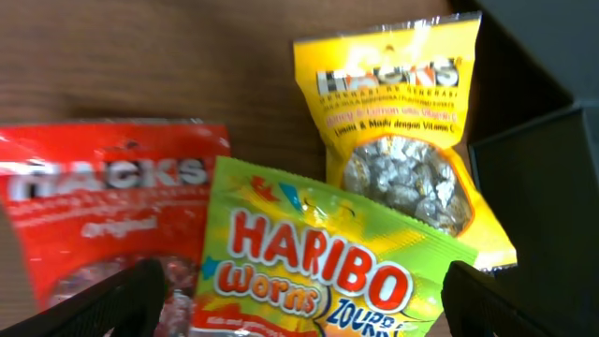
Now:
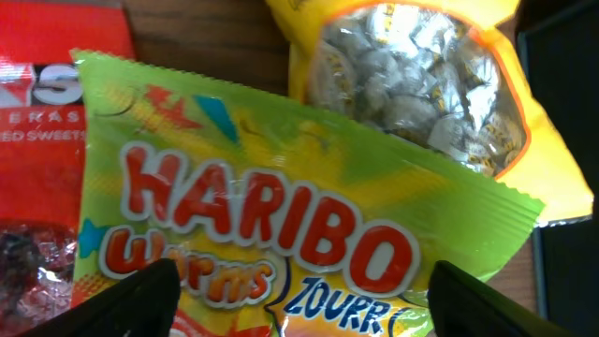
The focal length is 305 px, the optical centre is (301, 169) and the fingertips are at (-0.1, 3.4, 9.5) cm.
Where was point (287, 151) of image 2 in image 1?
[330, 217]
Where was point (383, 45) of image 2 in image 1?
[386, 155]
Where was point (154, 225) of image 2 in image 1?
[248, 260]
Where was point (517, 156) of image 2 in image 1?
[468, 224]
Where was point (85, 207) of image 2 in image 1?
[207, 248]
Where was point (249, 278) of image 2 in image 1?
[305, 298]
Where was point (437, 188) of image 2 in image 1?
[421, 241]
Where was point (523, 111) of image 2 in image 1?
[469, 197]
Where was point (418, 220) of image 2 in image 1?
[411, 262]
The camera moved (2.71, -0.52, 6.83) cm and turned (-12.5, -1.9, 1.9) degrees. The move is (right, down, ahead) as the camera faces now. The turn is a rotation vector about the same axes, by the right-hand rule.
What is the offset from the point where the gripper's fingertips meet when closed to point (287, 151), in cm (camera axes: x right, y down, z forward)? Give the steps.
Same point in image 1: (330, 217)
Lens distortion: small
Corrected for the turn = (330, 217) rotated by (12.5, 1.9, -1.9) degrees = (340, 149)
Disparity in x = 340 − 287 = 53 px
Pixels from centre = 340 − 301 = 39 px
Depth = (focal length × move right − pixels from centre × move ahead) / disparity = (305 × 2.71 − 39 × 6.83) / 53 = (826.55 − 266.37) / 53 = 560.18 / 53 = 10.6 cm
Right of the camera = (x − centre x) × depth / focal length = (287 − 301) × 10.6 / 305 = -0.5 cm
Down from the camera = (y − centre y) × depth / focal length = (151 − 169) × 10.6 / 305 = -0.6 cm
Offset = (right, down, depth) − fingertips = (-0.5, -0.6, 10.6) − (-0.1, 3.4, 9.5) = (-0.4, -4.0, 1.1) cm
Is that point where the fingertips would close? no
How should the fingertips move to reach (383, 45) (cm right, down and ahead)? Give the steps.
Same point in image 1: (386, 155)
Lens distortion: small
Corrected for the turn = (386, 155) rotated by (12.5, 1.9, -1.9) degrees = (399, 83)
Disparity in y = 83 − 45 = 38 px
Pixels from centre = 83 − 169 = -86 px
Depth = (focal length × move down − pixels from centre × move ahead) / disparity = (305 × (-0.52) − (-86) × 6.83) / 38 = (-158.6 − (-587.38)) / 38 = 428.78 / 38 = 11.3 cm
Right of the camera = (x − centre x) × depth / focal length = (383 − 301) × 11.3 / 305 = 3.0 cm
Down from the camera = (y − centre y) × depth / focal length = (45 − 169) × 11.3 / 305 = -4.6 cm
Offset = (right, down, depth) − fingertips = (3.0, -4.6, 11.3) − (-0.1, 3.4, 9.5) = (3.1, -8.0, 1.8) cm
Is that point where the fingertips would close? no
